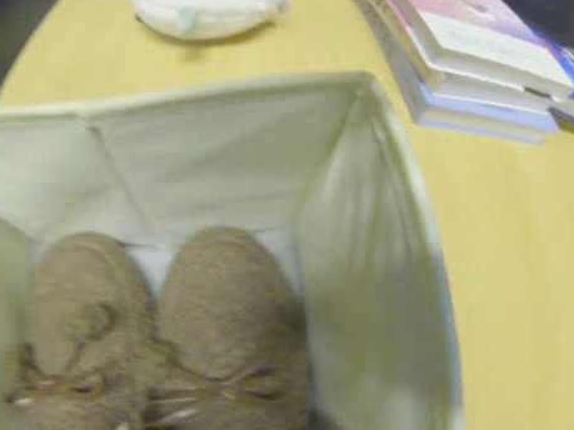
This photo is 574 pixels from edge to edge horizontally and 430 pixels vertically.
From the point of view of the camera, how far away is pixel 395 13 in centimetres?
35.3

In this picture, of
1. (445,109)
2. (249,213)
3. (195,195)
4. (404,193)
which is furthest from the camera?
(445,109)

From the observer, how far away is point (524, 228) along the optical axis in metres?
0.330

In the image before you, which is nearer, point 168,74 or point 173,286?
point 173,286

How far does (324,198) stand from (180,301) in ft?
0.318

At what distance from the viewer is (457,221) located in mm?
317

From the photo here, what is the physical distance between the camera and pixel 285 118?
14.8 cm

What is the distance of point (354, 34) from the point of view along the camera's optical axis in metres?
0.426

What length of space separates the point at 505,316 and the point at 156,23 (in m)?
0.423

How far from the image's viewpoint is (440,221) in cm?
31.4

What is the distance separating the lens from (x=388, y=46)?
401 mm

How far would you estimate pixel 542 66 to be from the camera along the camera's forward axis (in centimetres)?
31.3

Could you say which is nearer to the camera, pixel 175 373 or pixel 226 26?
pixel 175 373

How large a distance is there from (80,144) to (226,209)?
0.312 ft

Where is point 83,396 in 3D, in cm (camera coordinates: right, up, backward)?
(-10.1, -9.8, -16.4)

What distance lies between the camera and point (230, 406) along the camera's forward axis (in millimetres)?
174

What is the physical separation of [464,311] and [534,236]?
12.2 cm

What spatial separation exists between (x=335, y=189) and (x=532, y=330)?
9.36 inches

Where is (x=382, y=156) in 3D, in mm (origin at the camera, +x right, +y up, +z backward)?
(31, 23, -132)

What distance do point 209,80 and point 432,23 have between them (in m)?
0.205

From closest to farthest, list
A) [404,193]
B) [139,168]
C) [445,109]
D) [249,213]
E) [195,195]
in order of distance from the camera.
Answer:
[404,193] < [139,168] < [195,195] < [249,213] < [445,109]

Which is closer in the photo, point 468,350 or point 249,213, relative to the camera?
point 249,213

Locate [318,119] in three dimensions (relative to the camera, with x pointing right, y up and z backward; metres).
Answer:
(0.012, 0.042, -0.151)
